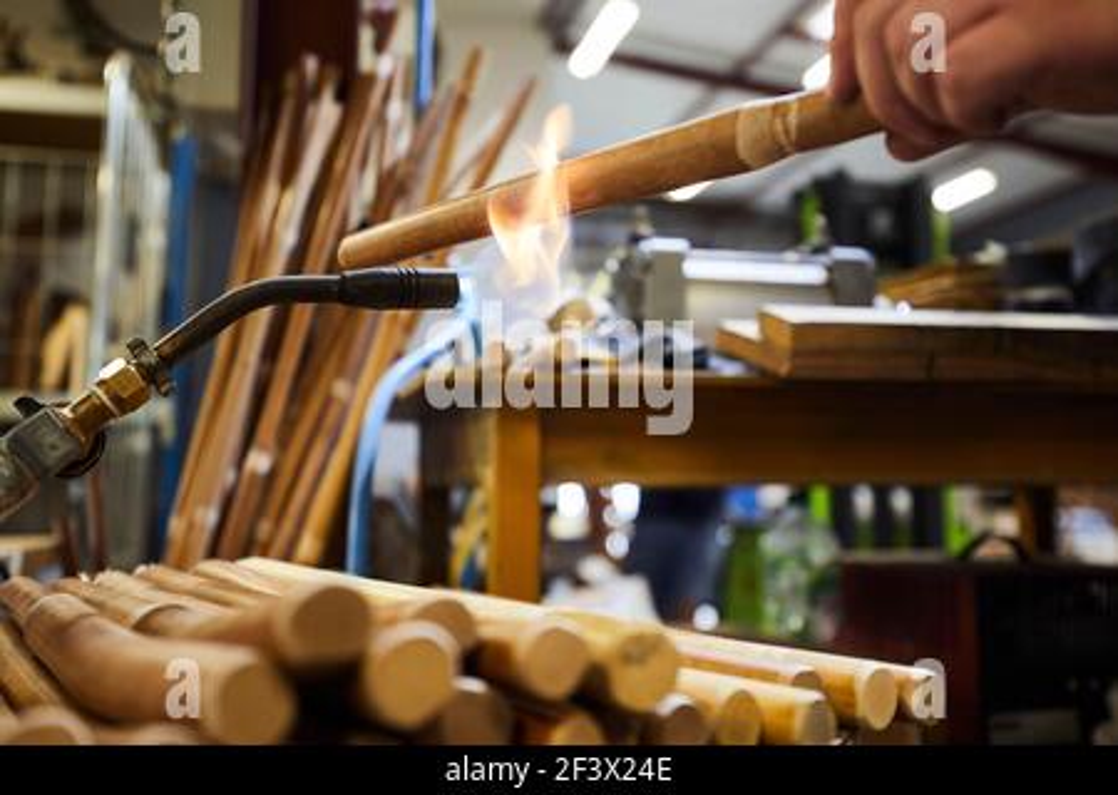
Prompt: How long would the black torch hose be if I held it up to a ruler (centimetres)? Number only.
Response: 18.5

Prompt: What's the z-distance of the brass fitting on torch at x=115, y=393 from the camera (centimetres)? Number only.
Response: 89.6

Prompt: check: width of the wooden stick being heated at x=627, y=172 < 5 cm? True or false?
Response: True.

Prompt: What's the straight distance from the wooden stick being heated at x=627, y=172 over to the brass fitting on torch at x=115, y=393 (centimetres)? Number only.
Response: 32.8

